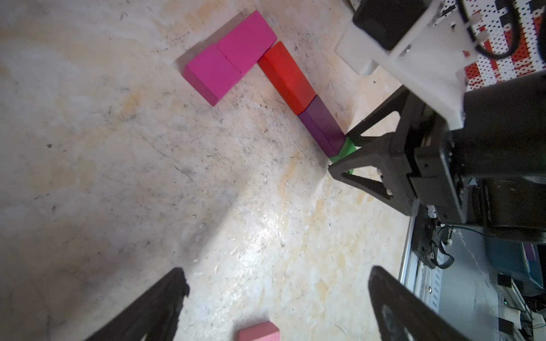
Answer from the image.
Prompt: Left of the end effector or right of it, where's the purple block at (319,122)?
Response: right

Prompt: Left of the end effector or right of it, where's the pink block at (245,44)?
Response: left

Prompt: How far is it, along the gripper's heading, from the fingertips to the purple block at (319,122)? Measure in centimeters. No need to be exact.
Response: 14 centimeters

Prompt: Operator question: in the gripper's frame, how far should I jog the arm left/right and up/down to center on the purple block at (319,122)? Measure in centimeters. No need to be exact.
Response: 5 centimeters right; 4 centimeters up

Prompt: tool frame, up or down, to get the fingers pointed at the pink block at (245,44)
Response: up

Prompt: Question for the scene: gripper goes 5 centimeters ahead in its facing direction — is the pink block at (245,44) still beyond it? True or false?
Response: true

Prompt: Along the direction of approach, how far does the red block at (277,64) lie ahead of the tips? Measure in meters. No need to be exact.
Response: 0.14 meters

